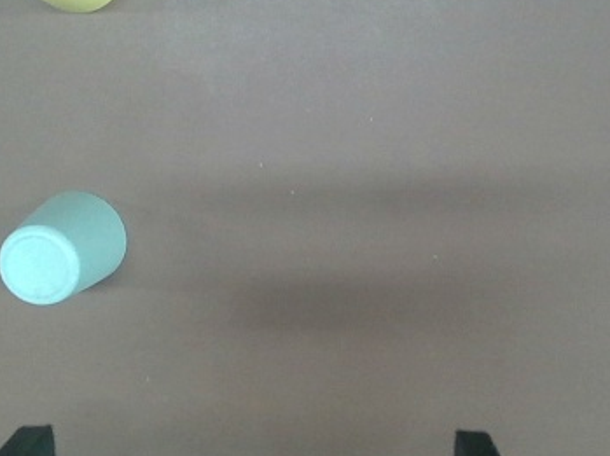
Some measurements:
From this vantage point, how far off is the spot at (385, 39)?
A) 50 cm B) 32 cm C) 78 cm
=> A
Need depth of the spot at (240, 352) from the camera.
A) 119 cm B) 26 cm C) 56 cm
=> C
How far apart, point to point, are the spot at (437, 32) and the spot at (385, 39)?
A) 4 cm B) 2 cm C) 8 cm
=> A
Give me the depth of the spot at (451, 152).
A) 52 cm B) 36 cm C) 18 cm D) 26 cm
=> A
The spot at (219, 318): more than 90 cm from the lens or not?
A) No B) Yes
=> A
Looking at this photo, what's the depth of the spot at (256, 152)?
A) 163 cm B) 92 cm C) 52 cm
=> C
